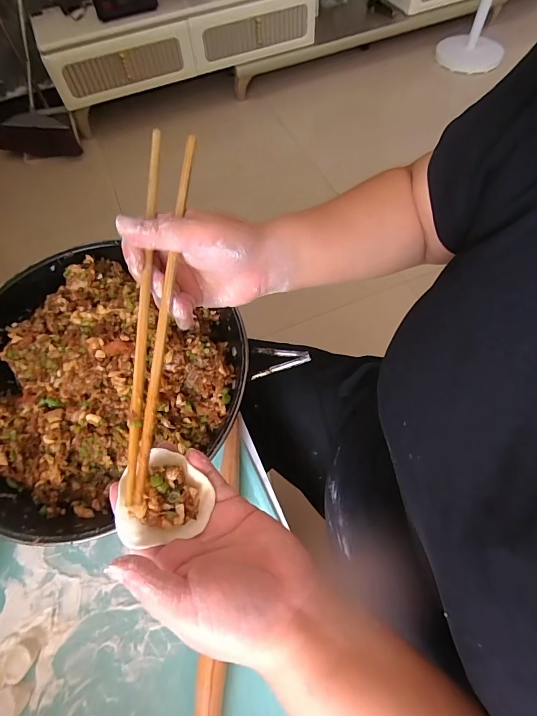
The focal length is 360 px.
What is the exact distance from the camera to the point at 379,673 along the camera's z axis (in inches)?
7.14

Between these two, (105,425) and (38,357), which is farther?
(38,357)

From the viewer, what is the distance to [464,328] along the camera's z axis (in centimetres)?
20.4

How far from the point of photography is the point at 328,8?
5.993 ft

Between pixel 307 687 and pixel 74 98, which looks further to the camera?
pixel 74 98

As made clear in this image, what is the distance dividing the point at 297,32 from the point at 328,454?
2.026m

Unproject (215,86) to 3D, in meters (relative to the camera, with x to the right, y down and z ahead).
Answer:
(-0.253, -1.290, 1.717)

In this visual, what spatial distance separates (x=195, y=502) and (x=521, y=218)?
0.841 feet

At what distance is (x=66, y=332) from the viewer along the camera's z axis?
1.292ft

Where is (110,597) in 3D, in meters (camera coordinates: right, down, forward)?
(-0.151, 0.230, 0.346)

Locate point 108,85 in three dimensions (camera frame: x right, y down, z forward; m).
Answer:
(-0.700, -1.187, 1.575)

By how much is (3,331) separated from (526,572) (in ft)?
1.670

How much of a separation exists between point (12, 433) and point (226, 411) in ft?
0.715

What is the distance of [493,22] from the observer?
182.8cm

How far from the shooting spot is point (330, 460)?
403 mm

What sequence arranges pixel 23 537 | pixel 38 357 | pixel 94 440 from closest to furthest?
pixel 23 537
pixel 94 440
pixel 38 357

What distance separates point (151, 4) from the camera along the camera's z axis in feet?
4.730

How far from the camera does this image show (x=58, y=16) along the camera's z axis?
1523 mm

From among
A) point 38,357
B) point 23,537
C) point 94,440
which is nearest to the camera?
point 23,537

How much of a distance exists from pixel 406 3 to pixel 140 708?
253.0cm

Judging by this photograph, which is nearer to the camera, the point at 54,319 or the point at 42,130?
the point at 54,319

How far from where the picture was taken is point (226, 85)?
1.733 meters

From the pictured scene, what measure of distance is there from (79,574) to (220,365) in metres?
0.248
